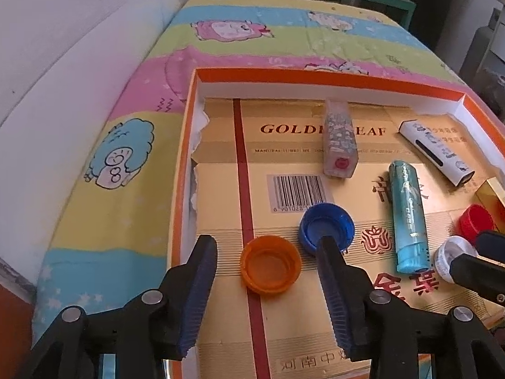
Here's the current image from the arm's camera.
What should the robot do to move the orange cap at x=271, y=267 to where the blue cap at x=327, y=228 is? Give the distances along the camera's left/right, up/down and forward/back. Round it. Right by 3 cm, then up by 2 cm, then forward by 1 cm.
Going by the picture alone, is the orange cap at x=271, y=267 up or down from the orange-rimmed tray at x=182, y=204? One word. Down.
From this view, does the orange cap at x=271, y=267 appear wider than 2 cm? Yes.
